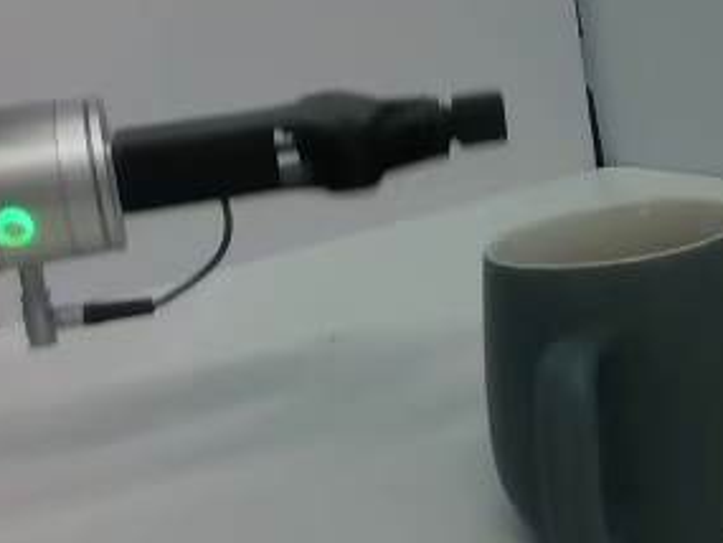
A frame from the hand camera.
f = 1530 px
The 3D distance between the surface at (577, 153) and the cup located at (645, 381) comes to 61.9 cm.
Between the cup located at (645, 381) and the surface at (214, 320), the one more in the foreground is the cup located at (645, 381).
distance from the surface at (333, 490) to the surface at (333, 44) is roughly 45.6 cm
The camera is separated from the surface at (333, 44) by 93.8 cm.
Relative to the camera, the surface at (534, 381) sits at a depth of 43.6 cm.
